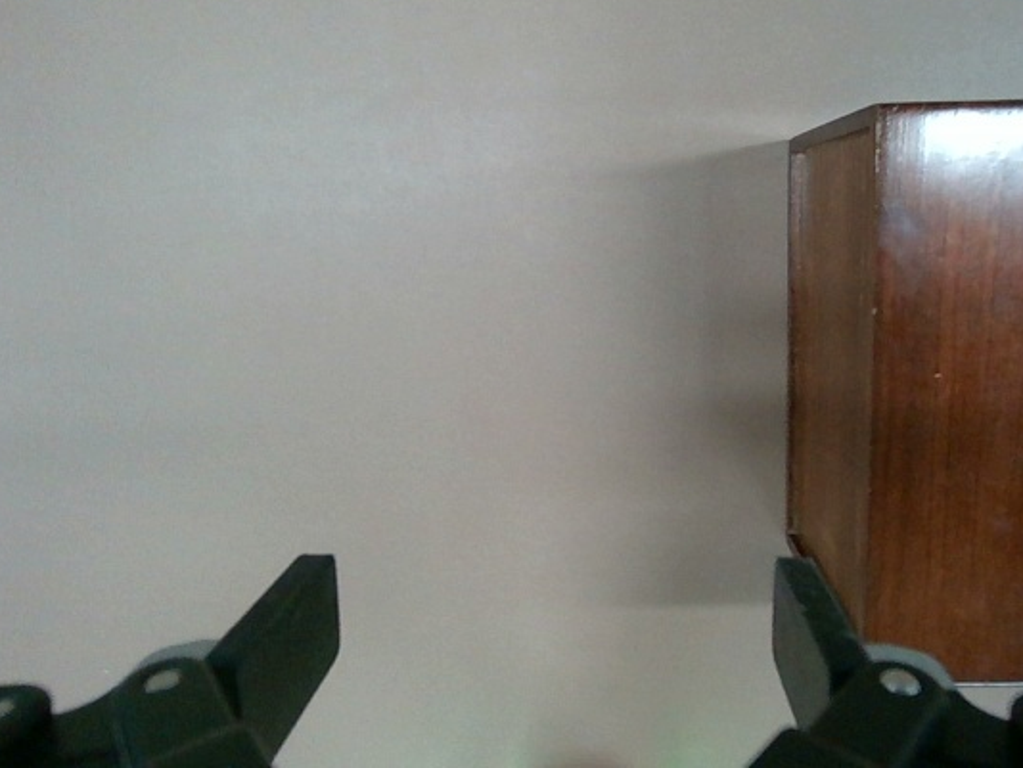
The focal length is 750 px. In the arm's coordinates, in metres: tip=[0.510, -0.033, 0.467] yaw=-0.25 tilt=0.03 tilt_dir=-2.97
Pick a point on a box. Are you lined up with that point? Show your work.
Box: at (1018, 387)
Going straight down, the gripper lands at: (607, 333)
Error right in the image ≈ 0.238 m
Error up in the image ≈ -0.008 m
Image right, in the arm's axes = (cos(yaw), sin(yaw)) = (cos(-0.25), sin(-0.25)) = (0.969, -0.247)
Image up, in the arm's axes = (-sin(yaw), cos(yaw)) = (0.247, 0.969)
Move = error right * image right + error up * image up = 0.238 * (0.969, -0.247) + (-0.008) * (0.247, 0.969) = (0.229, -0.067) m
Target = tip + move = (0.510, -0.033) + (0.229, -0.067) = (0.739, -0.100) m
Distance to move = sqrt(0.229^2 + (-0.067)^2) = 0.239 m
Lined up (within 0.02 m)? 0.239 >= 0.02, so no
